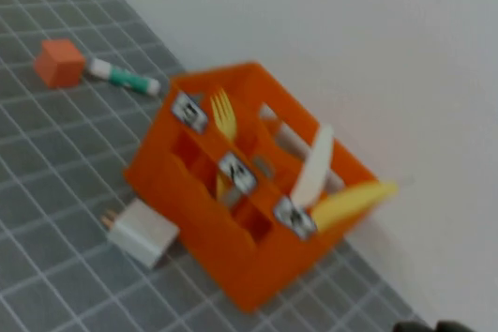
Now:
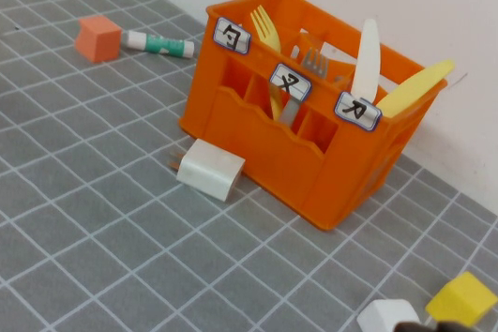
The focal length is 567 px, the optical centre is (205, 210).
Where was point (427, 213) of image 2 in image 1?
[347, 300]
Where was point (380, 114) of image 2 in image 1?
[314, 229]
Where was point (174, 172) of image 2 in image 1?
[106, 229]
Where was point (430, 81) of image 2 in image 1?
[367, 200]
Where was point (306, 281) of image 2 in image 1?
out of view
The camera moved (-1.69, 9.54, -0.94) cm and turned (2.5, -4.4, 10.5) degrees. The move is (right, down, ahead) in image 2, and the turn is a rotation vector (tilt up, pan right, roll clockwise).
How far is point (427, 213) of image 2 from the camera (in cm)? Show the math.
Match in image 1: (347, 300)
Lens distortion: small
Without the rotation = (347, 300) rotated by (-2.5, 4.4, -10.5) degrees = (412, 295)
Disparity in y = 295 - 213 = 82 px
Pixels from centre = 295 - 210 = 85 px
Depth = (focal length * move down - pixels from centre * move ahead) / disparity = (567 * 9.54 - 85 * (-0.94)) / 82 = (5409.18 - (-79.9)) / 82 = 5489.08 / 82 = 66.9 cm
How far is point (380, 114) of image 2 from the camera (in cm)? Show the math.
Match in image 1: (314, 229)
Lens distortion: small
Without the rotation = (314, 229) rotated by (-2.5, 4.4, -10.5) degrees = (364, 230)
Disparity in y = 230 - 114 = 116 px
Pixels from centre = 230 - 210 = 20 px
Depth = (focal length * move down - pixels from centre * move ahead) / disparity = (567 * 9.54 - 20 * (-0.94)) / 116 = (5409.18 - (-18.8)) / 116 = 5427.98 / 116 = 46.8 cm
